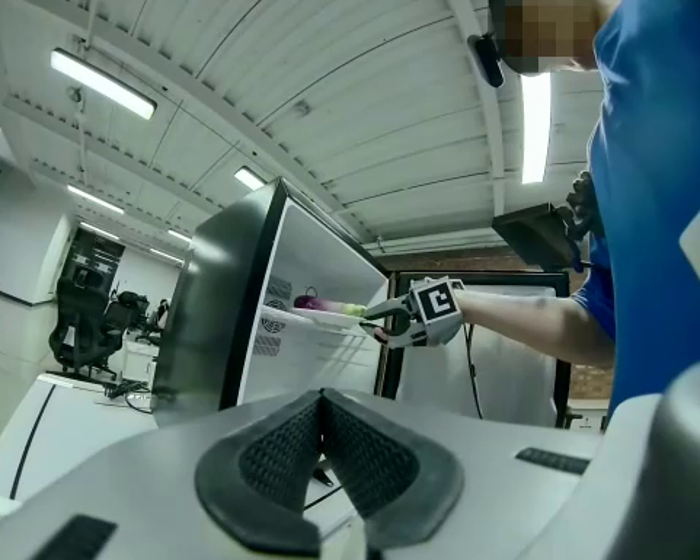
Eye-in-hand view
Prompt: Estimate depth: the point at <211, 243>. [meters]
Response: 0.35 metres

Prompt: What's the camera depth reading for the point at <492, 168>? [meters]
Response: 1.76 metres

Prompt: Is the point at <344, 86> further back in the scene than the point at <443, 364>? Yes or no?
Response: yes

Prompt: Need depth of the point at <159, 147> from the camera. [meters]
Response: 1.90 metres

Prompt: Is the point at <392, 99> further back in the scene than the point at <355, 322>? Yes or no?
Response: yes

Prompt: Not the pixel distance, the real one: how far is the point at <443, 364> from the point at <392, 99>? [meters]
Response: 1.93 metres

